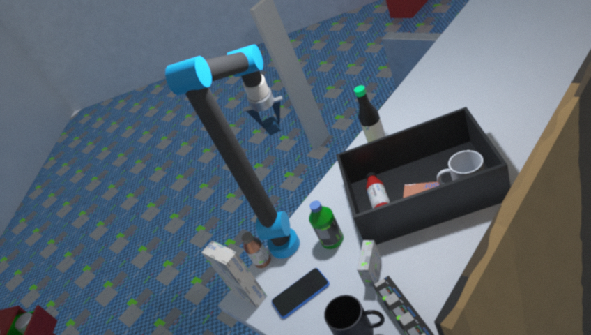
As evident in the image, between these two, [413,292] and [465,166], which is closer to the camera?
[413,292]

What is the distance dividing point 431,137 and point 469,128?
4.15 inches

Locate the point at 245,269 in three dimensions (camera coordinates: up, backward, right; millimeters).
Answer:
(-247, -1211, -121)

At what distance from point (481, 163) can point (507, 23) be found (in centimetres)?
82.5

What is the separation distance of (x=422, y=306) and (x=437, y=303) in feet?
0.107

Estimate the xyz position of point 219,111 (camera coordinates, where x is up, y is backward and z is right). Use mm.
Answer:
(126, -1114, -169)

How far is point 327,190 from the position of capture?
1.499 metres

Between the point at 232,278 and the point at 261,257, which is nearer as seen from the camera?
the point at 232,278

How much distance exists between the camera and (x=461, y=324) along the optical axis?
525 millimetres

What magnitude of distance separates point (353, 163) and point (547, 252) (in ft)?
2.459

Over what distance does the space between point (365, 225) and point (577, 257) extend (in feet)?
1.579

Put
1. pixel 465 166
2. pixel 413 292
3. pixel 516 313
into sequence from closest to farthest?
pixel 516 313 < pixel 413 292 < pixel 465 166

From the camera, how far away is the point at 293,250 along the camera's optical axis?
4.442 ft

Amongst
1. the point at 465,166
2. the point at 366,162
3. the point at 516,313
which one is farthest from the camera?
the point at 366,162

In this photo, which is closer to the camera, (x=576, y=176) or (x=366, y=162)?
(x=576, y=176)

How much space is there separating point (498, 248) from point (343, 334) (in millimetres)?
563

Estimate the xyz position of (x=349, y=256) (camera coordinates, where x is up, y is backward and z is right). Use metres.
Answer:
(-0.230, -1.286, 0.140)

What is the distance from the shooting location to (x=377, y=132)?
4.845 feet

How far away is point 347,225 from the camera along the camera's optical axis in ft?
4.488

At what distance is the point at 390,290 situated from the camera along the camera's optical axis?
1.125m

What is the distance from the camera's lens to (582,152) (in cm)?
75.5

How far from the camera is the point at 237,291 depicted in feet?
4.204

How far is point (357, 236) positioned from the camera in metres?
1.326
